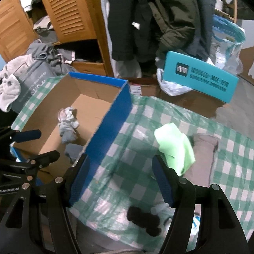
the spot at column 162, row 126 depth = 31.6 cm
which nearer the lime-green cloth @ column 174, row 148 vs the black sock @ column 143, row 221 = the black sock
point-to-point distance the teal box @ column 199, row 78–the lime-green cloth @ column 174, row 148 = 33.5 cm
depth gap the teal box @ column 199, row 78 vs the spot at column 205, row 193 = 33.5 cm
